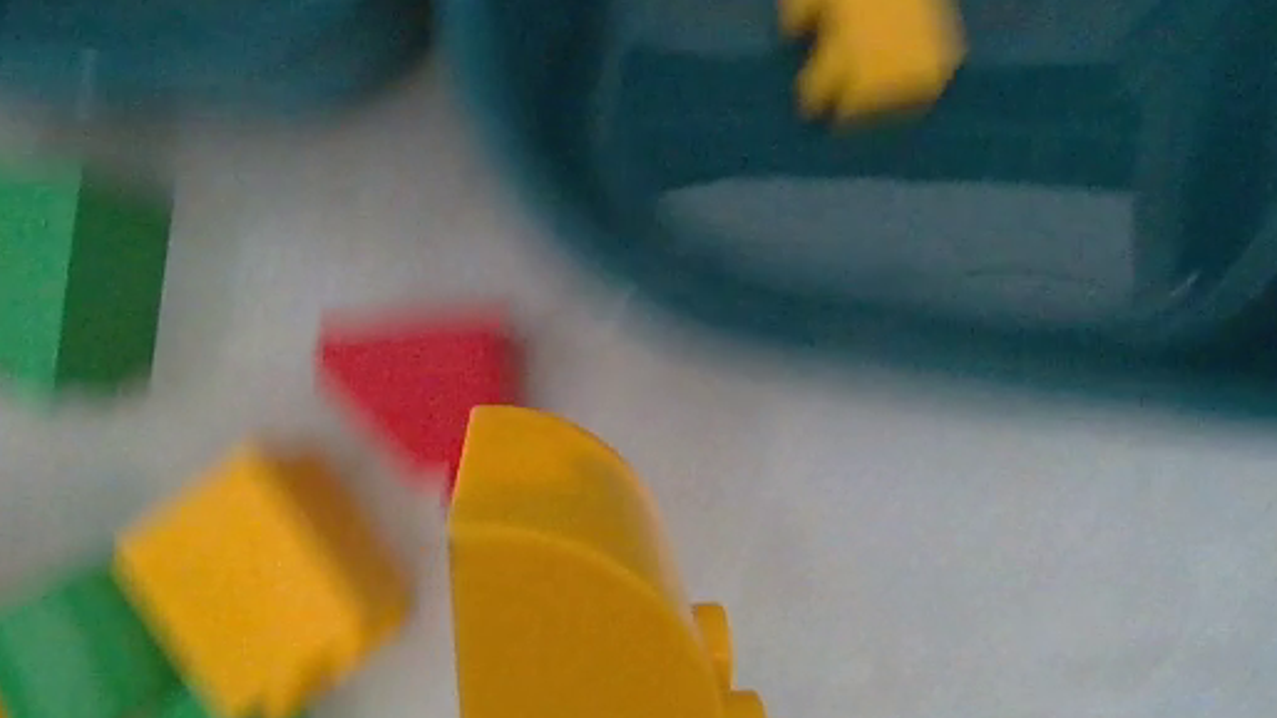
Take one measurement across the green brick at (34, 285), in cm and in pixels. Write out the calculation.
Actual span ~ 4.2 cm
Opposite edges: (23, 392), (47, 162)
Span in the image = sqrt((47 - 23)**2 + (392 - 162)**2) = 231 px
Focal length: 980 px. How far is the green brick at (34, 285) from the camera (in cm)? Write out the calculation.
Depth = focal length * actual span / span in the image = 980 * 4.2 / 231 = 17.8 cm
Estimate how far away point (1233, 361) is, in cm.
17.3
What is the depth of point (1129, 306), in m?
0.18
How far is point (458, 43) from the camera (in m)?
0.13
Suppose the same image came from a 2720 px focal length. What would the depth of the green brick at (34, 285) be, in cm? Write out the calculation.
Depth = focal length * actual span / span in the image = 2720 * 4.2 / 231 = 49.5 cm
